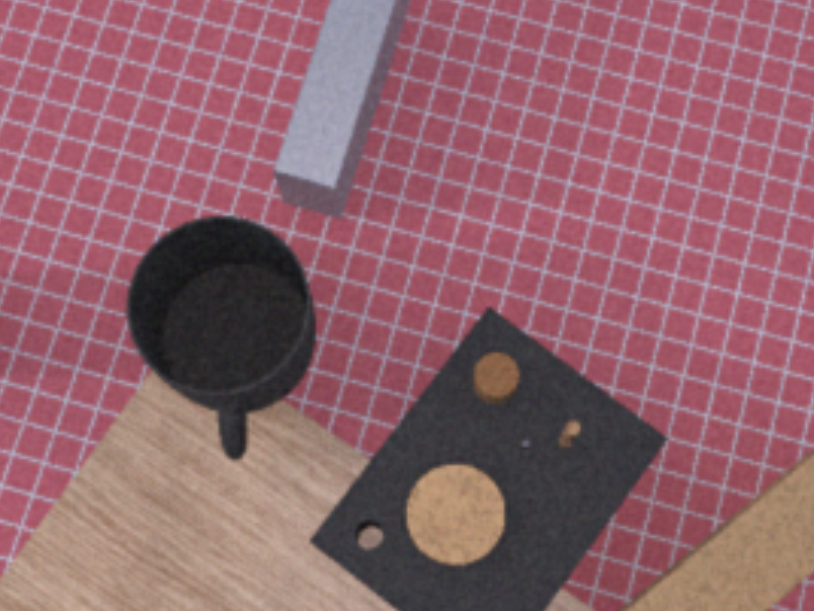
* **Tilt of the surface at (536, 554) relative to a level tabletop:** 0°
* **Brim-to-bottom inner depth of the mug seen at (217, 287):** 8 centimeters
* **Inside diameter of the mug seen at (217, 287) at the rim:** 9 centimeters
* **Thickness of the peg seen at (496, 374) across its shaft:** 2 centimeters
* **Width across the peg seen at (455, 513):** 5 centimeters
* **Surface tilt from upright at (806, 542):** 90°
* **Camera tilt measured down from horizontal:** 77°
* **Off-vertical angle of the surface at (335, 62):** 90°
